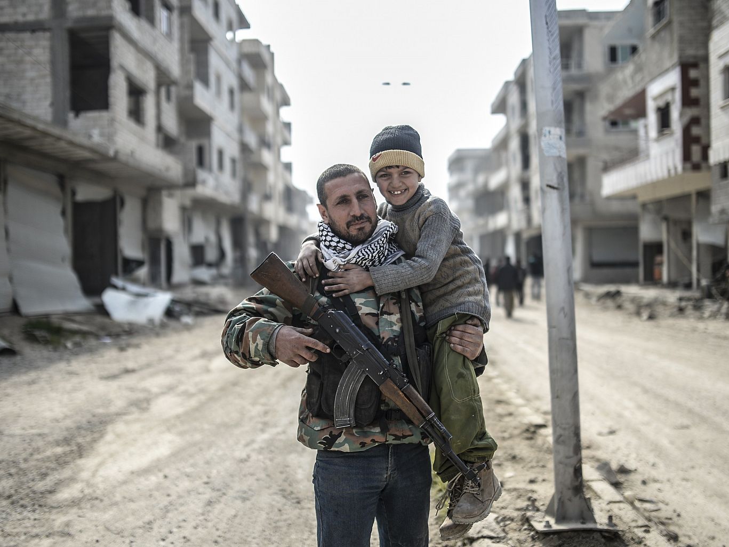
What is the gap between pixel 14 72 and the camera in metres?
14.7

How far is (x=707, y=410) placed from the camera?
5530 mm

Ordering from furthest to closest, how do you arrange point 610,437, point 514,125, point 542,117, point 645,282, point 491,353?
point 514,125 → point 645,282 → point 491,353 → point 610,437 → point 542,117

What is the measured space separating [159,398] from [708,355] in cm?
849

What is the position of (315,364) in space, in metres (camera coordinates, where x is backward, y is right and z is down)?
(-1.93, -0.18, 0.33)

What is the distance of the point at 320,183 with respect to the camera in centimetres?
205

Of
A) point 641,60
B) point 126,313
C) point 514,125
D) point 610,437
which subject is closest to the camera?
point 610,437

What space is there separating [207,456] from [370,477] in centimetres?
319

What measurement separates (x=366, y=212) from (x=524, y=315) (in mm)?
14510

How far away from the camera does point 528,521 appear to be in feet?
10.6

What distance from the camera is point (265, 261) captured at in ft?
6.28

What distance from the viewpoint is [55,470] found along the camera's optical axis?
4.21 meters

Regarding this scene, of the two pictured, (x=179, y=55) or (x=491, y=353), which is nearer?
(x=491, y=353)

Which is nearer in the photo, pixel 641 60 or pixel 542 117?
pixel 542 117

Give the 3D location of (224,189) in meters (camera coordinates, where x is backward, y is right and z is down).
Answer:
(-24.52, -6.45, -3.87)

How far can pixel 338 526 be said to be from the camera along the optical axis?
6.08 feet

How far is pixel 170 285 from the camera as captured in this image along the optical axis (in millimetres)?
20365

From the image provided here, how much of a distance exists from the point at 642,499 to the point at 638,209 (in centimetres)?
2764

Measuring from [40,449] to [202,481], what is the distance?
1.70 m

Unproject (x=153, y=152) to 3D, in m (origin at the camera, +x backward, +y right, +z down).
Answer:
(-16.63, -6.58, -3.77)

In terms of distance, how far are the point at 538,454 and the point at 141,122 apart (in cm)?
1645

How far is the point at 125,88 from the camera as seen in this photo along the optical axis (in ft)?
50.9

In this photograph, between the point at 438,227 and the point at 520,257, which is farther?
the point at 520,257
